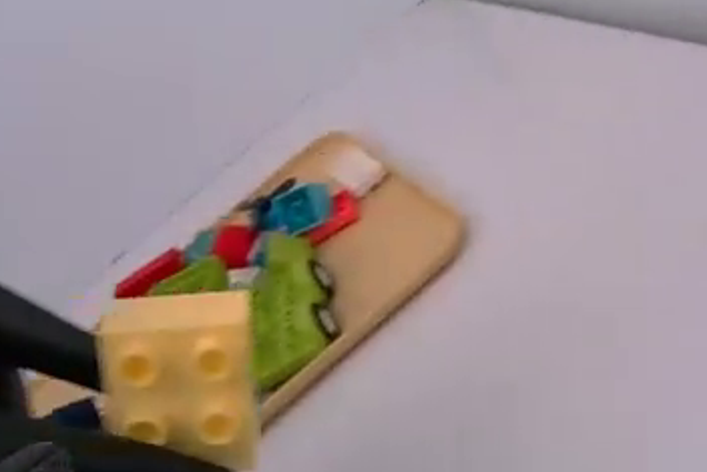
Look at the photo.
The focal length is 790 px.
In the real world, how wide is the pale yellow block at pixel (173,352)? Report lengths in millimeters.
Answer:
~32 mm
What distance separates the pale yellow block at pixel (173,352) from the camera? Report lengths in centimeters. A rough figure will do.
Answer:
~18 cm
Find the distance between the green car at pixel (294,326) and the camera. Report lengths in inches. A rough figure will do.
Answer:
~19 in
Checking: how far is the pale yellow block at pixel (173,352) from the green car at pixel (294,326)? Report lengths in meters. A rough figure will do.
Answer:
~0.31 m
